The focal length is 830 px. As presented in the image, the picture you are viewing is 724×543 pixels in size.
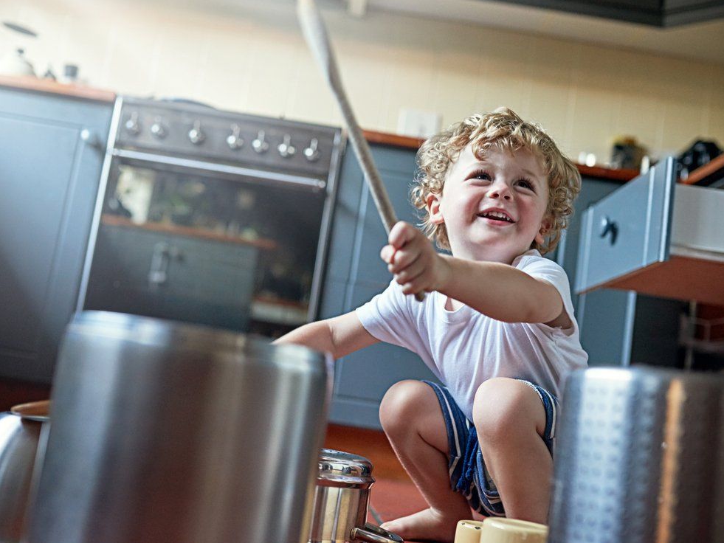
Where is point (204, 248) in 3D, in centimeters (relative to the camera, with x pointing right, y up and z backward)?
(-39, 6, -203)

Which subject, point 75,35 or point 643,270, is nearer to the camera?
point 643,270

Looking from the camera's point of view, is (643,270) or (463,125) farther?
(643,270)

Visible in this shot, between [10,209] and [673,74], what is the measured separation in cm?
209

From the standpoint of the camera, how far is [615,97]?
271 cm

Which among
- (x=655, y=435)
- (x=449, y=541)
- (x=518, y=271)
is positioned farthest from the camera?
(x=449, y=541)

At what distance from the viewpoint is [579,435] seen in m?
0.50

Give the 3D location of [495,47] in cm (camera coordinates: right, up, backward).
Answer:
(44, 74, -271)

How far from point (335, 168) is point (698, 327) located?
121cm

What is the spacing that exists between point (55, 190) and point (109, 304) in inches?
11.9

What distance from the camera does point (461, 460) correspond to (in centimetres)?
103

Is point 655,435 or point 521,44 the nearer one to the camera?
point 655,435

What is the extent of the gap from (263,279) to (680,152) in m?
1.42

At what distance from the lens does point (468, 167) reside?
3.50 ft

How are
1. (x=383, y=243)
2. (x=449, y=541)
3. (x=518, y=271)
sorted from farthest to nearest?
(x=383, y=243) > (x=449, y=541) > (x=518, y=271)

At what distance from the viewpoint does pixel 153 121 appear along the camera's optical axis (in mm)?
1976

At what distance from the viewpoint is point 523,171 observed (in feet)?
3.40

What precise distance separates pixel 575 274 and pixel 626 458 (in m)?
1.59

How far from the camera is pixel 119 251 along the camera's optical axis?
1978mm

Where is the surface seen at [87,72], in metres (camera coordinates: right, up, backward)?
(-0.87, 0.63, -2.59)

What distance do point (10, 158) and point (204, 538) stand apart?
1.75 meters

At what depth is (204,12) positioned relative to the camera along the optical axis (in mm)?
2675

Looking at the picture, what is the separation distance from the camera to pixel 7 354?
192 centimetres
